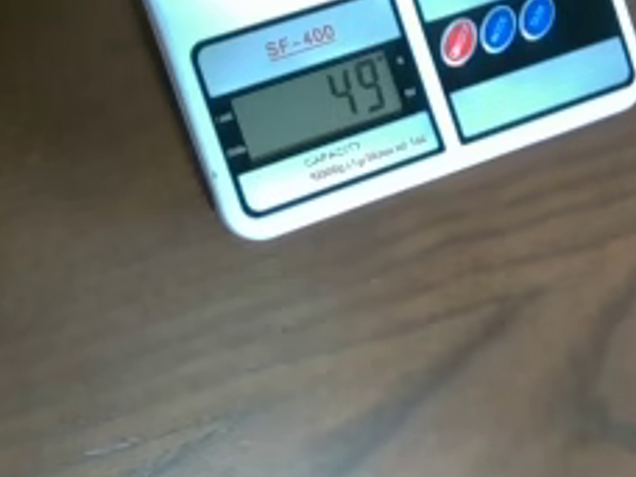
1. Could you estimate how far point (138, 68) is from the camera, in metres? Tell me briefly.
The distance from the camera to point (138, 68) is 0.28 metres.
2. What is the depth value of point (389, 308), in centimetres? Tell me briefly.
The camera sees point (389, 308) at a depth of 29 centimetres.
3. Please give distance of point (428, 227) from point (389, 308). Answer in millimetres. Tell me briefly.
The segment joining point (428, 227) and point (389, 308) has a length of 30 millimetres.
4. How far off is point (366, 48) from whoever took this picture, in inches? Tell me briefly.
In this image, the depth of point (366, 48) is roughly 11 inches.
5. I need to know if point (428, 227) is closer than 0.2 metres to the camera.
no
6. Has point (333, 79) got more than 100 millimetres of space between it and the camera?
yes
